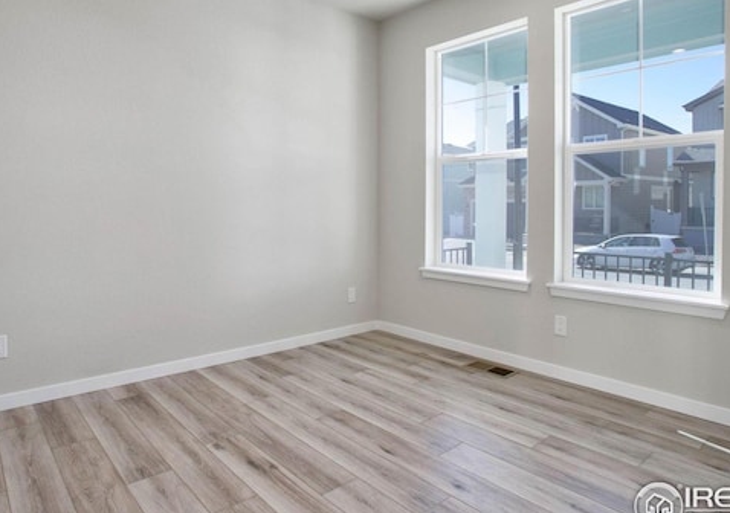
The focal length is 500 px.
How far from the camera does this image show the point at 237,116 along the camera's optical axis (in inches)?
134

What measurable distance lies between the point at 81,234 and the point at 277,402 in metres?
1.48

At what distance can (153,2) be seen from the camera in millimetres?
2955

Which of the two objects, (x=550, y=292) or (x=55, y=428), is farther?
(x=550, y=292)

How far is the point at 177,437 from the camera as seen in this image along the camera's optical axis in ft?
7.80

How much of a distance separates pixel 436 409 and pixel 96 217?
2.21m

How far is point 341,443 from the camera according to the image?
2.36 metres

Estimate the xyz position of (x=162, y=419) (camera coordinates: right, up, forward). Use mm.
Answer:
(-1044, -834, 2567)

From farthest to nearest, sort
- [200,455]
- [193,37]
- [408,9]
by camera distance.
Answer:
[408,9] > [193,37] > [200,455]

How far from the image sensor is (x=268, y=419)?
2.61 meters

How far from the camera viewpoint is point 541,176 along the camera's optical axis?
330 centimetres

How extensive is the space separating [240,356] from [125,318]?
0.86 meters

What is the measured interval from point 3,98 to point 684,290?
12.4 feet

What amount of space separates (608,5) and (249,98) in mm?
2324

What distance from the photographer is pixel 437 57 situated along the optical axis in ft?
13.0

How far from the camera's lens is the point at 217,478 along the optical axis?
79.9 inches

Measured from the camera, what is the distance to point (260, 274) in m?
3.63

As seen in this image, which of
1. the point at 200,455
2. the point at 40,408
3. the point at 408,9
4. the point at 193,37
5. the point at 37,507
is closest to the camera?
the point at 37,507

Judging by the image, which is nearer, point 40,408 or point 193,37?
point 40,408

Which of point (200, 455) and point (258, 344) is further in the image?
point (258, 344)

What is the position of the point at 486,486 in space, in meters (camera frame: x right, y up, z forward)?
(0.47, -0.89, 2.04)

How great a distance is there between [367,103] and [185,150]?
5.66 feet

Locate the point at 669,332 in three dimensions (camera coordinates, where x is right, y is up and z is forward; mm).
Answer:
(1613, -397, 2812)
